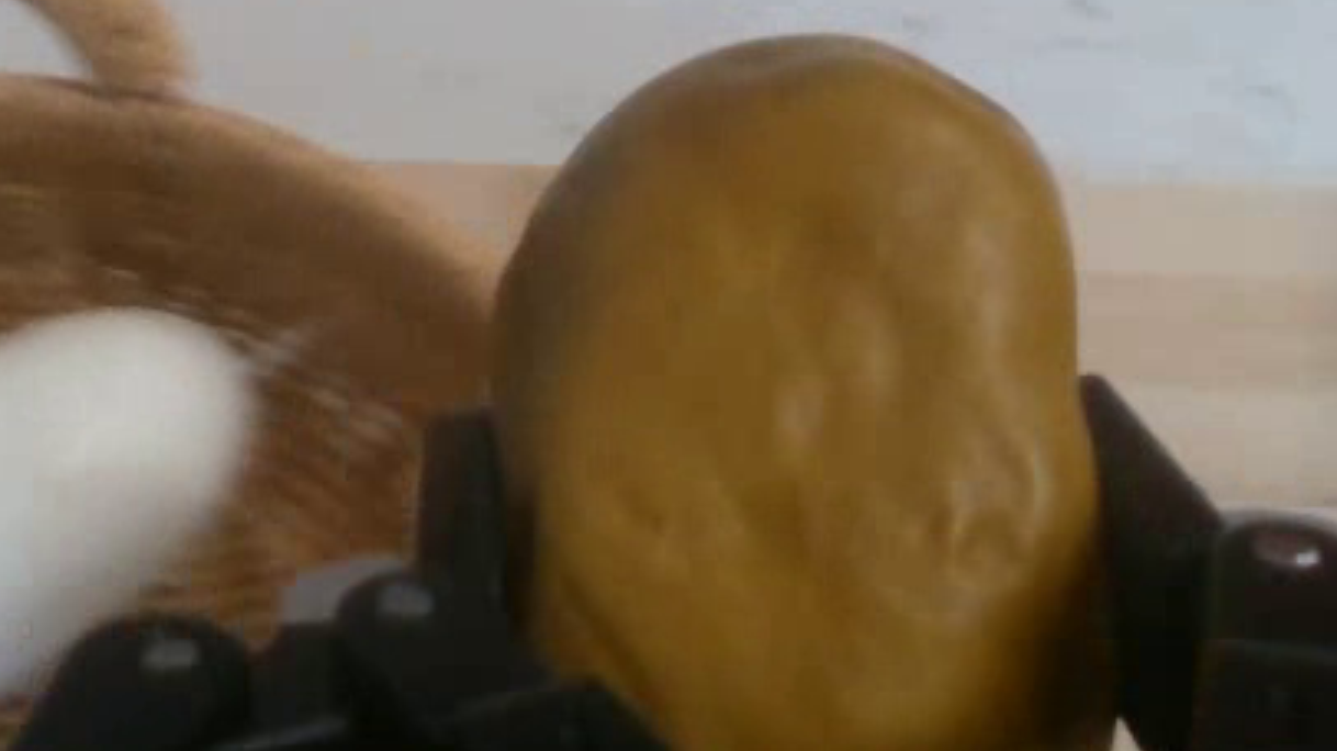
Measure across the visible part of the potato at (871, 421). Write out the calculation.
Real span ≈ 4.6 cm
Endpoints: (505, 447), (1080, 407)
Span in the image = √((1080 − 505)² + (447 − 407)²) = 576 px
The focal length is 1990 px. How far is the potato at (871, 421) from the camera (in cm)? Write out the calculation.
Distance = focal length × real span ÷ span in the image = 1990 × 4.6 ÷ 576 = 15.9 cm
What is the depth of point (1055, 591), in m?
0.15
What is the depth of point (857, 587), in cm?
15.0
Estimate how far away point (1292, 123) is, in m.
0.45
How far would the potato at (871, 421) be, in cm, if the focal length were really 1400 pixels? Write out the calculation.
Distance = focal length × real span ÷ span in the image = 1400 × 4.6 ÷ 576 = 11.2 cm
